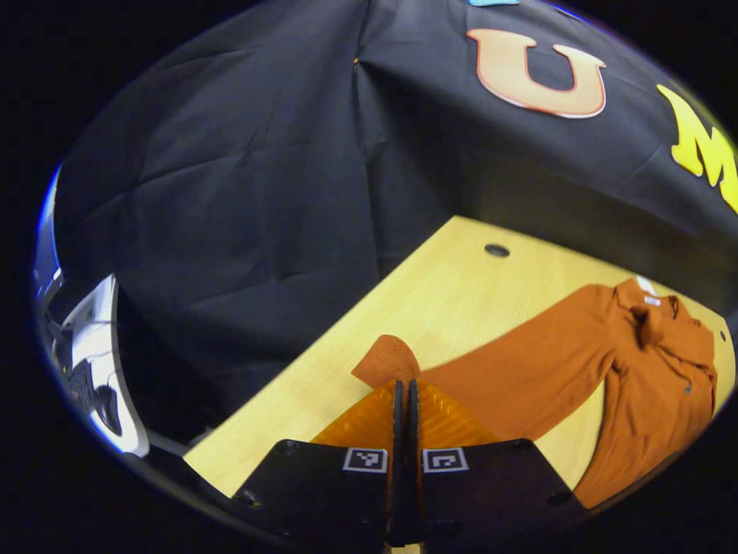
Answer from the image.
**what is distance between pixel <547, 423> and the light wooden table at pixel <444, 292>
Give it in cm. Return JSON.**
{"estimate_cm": 23.5}

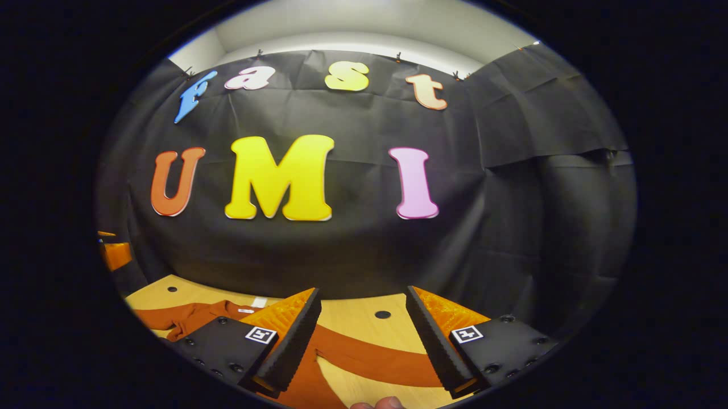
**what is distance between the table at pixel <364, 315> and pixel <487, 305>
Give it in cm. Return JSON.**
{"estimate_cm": 61.0}

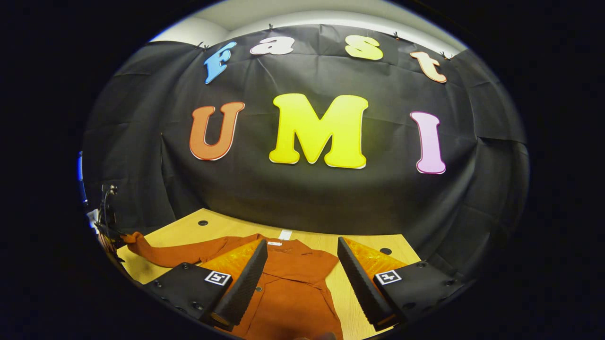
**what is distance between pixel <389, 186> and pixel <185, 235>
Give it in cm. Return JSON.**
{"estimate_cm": 89.6}

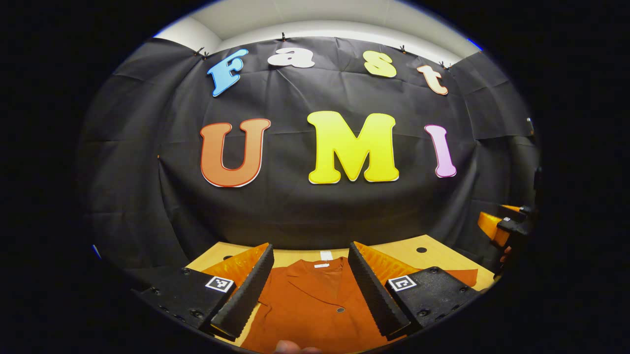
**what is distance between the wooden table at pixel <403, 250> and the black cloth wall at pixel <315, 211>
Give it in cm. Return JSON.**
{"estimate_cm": 42.5}

